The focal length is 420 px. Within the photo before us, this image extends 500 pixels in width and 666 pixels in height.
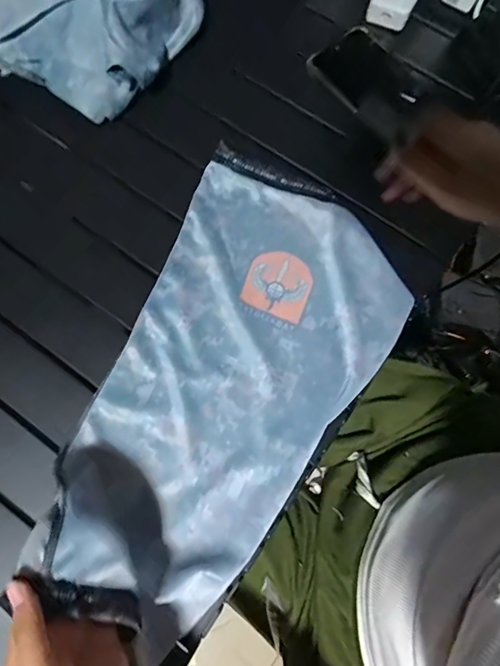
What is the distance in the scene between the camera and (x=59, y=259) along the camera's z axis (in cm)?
38.1

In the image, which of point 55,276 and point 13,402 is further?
point 55,276

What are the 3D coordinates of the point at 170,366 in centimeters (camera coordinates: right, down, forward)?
(-7.3, 3.0, 36.2)

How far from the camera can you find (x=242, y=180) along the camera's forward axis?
412 mm

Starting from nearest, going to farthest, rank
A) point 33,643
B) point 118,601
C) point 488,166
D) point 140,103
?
point 33,643
point 118,601
point 488,166
point 140,103

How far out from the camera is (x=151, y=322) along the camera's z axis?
0.367 m

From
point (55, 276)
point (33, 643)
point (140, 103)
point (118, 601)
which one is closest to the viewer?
point (33, 643)

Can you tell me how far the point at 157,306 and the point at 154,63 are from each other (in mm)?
237

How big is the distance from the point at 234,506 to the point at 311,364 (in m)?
0.138

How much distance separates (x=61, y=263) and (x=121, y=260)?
0.058 metres

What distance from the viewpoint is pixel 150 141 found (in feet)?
1.378

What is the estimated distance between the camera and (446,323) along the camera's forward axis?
77.0 cm

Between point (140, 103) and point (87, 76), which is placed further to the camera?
point (140, 103)

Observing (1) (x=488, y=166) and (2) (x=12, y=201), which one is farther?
(2) (x=12, y=201)

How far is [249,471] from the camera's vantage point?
1.146ft

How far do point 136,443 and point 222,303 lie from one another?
146 millimetres

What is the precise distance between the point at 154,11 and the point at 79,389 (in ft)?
1.172

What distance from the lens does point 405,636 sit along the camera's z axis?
31.0 cm

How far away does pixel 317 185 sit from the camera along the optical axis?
0.419m

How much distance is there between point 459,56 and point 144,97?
1.068ft

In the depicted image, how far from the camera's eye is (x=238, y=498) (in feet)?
1.121

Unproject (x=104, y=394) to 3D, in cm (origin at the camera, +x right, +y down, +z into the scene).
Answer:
(-12.9, 5.5, 34.8)

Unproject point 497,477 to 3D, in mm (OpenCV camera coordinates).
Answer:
(181, 109, 338)
